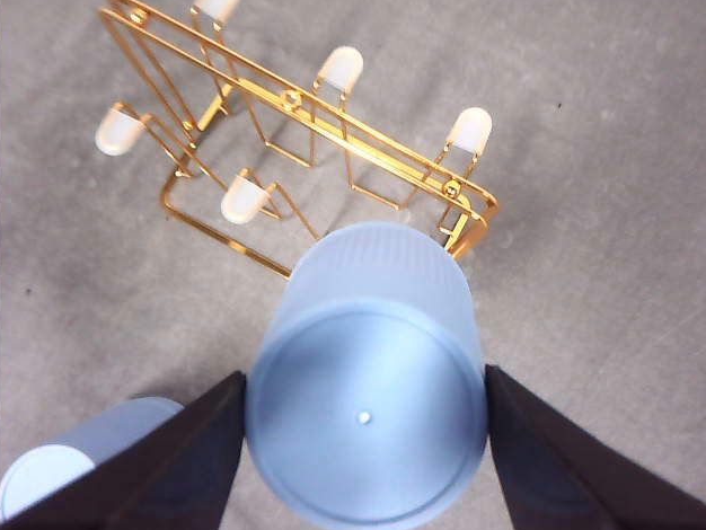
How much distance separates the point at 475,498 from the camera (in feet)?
1.249

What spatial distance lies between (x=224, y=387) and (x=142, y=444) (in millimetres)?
26

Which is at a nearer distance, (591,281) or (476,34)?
(591,281)

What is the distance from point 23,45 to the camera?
44.3 centimetres

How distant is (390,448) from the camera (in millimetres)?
120

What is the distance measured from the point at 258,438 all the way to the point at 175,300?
0.312 metres

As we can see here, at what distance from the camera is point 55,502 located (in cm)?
7.3

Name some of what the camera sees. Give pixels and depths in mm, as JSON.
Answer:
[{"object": "top cup", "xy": [367, 430], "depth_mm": 120}]

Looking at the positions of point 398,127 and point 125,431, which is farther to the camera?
point 398,127

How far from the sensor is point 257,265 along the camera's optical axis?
411mm

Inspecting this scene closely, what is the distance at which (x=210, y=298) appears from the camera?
0.407 m

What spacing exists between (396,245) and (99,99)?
38.8 cm

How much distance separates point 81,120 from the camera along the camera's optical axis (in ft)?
1.417

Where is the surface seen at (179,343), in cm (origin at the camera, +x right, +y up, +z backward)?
(-13.5, -6.1, -40.2)

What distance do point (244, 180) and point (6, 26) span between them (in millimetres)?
342

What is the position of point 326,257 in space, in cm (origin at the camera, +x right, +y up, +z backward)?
(-0.8, 0.2, -14.6)

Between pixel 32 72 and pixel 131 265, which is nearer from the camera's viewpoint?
pixel 131 265

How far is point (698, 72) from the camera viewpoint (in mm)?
428
